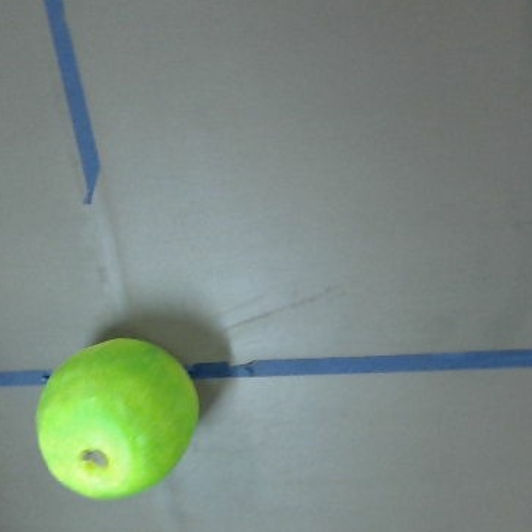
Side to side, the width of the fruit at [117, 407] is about 8.1 cm.
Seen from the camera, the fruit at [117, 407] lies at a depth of 32.8 cm.
